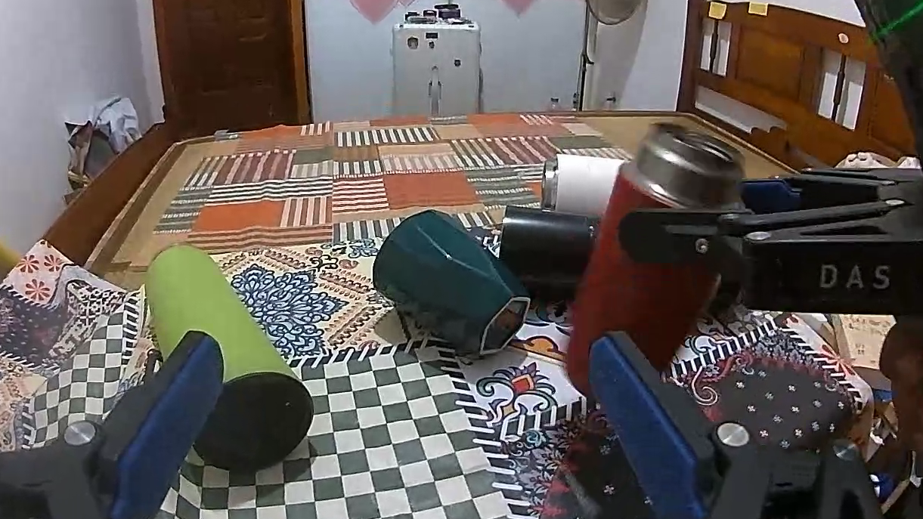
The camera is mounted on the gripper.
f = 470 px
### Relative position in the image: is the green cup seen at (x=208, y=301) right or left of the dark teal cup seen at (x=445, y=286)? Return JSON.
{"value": "left"}

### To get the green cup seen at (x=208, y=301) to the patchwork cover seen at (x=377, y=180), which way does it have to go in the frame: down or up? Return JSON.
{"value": "up"}

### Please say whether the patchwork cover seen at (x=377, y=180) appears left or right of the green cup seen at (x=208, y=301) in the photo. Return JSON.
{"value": "right"}

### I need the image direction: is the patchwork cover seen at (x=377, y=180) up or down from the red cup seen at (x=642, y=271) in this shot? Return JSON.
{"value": "up"}

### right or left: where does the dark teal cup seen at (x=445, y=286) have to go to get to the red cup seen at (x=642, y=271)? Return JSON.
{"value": "right"}

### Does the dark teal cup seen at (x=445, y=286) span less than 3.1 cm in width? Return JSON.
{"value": false}

